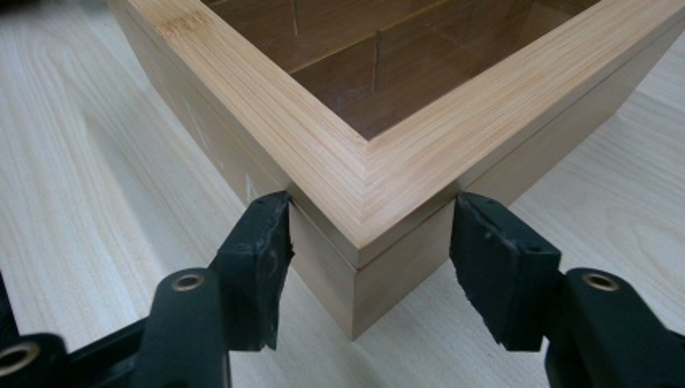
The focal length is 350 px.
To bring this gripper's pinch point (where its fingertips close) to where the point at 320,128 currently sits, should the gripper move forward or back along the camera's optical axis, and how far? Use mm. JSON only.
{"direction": "back", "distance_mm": 24}

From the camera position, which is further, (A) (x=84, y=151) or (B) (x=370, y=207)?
(A) (x=84, y=151)

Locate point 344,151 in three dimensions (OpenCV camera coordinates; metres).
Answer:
(0.001, -0.010, 0.084)

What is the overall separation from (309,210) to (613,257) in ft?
0.559

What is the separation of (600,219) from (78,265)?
0.270 meters

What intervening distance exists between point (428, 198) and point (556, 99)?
0.052 m

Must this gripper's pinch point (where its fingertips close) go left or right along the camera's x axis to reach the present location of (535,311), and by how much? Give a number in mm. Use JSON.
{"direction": "right", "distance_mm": 30}

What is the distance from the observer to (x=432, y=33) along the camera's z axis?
7.13 inches

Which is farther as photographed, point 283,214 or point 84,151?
point 84,151

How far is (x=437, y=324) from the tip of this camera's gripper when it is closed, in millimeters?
74

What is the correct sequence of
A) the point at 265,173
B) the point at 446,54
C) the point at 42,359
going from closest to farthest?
the point at 42,359, the point at 265,173, the point at 446,54

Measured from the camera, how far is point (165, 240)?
180mm

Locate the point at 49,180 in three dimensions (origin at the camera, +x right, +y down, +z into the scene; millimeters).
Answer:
(-171, -8, 204)

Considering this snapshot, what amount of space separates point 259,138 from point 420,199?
42 mm

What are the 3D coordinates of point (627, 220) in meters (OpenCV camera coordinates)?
(0.152, 0.014, 0.185)

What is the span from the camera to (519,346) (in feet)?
0.240

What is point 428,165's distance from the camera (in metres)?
0.089

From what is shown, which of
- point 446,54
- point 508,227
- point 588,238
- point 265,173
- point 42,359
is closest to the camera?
point 42,359

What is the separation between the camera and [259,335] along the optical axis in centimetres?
7.1

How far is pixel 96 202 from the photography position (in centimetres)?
19.4

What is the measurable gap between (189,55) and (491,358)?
16.3 cm

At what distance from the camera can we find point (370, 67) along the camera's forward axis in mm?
168

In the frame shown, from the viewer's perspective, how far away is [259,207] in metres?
0.084

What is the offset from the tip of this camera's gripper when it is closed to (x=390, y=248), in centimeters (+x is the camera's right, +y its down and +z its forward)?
(0.3, 0.6, -3.0)

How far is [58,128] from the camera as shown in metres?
0.229

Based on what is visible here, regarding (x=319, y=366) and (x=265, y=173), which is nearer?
(x=265, y=173)

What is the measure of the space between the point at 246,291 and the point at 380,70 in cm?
13.7
